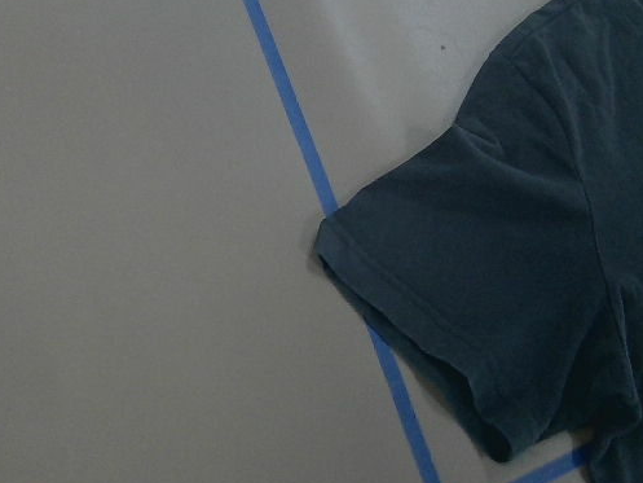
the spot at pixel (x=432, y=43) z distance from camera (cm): 33.3
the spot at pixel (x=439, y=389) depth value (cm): 28.1
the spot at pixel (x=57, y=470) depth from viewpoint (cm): 25.1
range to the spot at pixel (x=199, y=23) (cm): 31.5
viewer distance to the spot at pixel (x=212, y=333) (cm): 27.4
